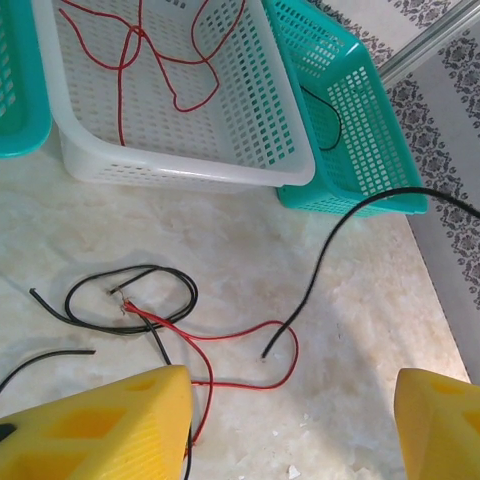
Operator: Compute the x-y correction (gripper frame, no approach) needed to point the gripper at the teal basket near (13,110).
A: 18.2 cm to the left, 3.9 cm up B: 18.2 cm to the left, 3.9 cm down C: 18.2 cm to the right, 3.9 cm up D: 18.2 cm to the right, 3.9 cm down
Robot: A
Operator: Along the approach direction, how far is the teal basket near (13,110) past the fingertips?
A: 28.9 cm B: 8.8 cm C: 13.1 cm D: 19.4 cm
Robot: D
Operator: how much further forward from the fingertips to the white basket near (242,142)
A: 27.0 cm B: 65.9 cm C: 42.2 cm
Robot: C
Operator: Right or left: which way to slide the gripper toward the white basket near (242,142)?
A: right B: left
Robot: B
